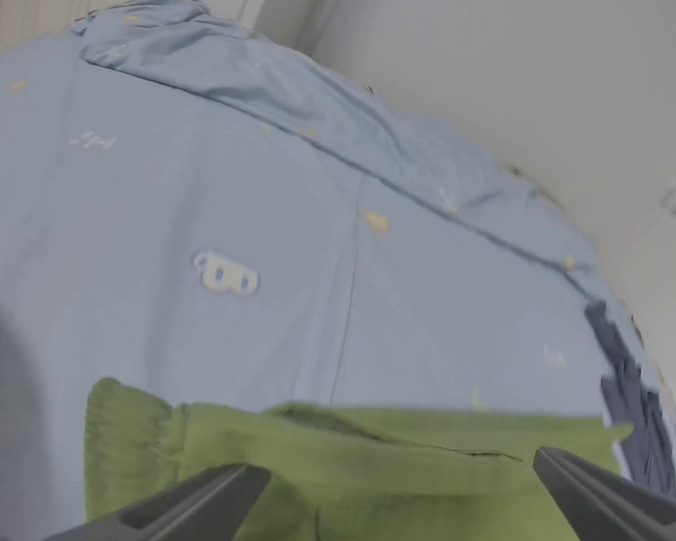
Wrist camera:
Is it the case that the spot at pixel [370, 197] lies farther from the camera than the spot at pixel [379, 405]? (Y/N)
Y
Measure the spot at pixel [609, 238] to the spot at pixel [520, 222], straight line. Report lengths in cm.
About 87.9 centimeters
Distance between the spot at pixel [634, 217] and the spot at pixel [370, 197] please
Report lengths in cm.
About 123.0 centimeters
Which is more close to camera, the spot at pixel [442, 337] or the spot at pixel [634, 217]?
The spot at pixel [442, 337]
How far does the camera sit from the spot at pixel [339, 397] (cm)?
About 17.7 centimeters
